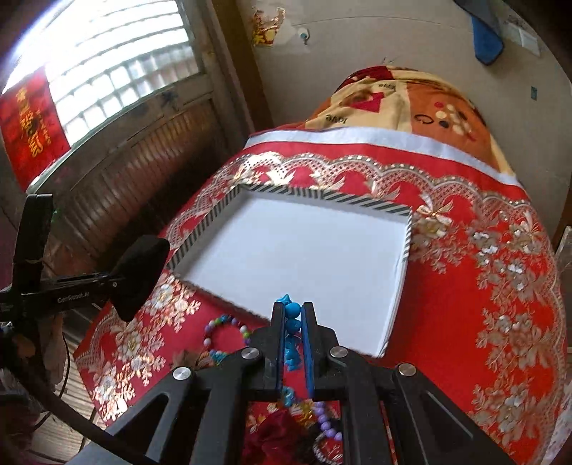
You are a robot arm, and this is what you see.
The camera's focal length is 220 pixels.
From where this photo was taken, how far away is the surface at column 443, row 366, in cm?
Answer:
17.6cm, roughly.
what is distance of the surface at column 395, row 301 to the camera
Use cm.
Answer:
It's 22.2cm away.
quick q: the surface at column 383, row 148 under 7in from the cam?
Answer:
no
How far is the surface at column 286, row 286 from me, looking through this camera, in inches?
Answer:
Maybe 11.4in.
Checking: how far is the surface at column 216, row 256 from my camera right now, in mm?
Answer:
Around 354mm.
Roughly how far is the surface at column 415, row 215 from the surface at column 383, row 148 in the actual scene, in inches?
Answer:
About 6.3in apart.
